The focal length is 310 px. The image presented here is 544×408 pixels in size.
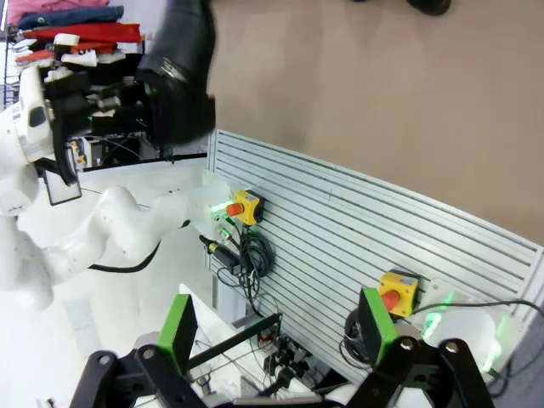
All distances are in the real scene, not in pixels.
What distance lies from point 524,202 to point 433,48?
9.92 inches

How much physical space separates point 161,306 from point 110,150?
202.9cm

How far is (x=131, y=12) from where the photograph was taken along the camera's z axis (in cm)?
262.8

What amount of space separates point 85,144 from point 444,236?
3.461m

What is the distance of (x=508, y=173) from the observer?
32.4cm

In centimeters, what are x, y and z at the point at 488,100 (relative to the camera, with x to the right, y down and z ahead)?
(29.2, -14.8, 32.3)

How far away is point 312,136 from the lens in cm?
55.7

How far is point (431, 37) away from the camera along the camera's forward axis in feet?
1.165

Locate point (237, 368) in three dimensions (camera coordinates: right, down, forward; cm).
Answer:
(-12.0, 56.1, 99.9)

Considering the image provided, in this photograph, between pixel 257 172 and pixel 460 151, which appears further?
pixel 257 172

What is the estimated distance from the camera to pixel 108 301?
6.290ft

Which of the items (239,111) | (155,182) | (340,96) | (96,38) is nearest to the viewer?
(340,96)

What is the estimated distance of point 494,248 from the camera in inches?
18.22

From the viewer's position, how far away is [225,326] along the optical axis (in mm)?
1035

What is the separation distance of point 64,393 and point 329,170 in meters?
2.772

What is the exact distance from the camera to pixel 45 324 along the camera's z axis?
5.436 feet

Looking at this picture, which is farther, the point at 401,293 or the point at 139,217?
the point at 139,217

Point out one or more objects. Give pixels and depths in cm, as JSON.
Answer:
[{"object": "held shoe", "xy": [183, 76], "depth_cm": 37.7}]
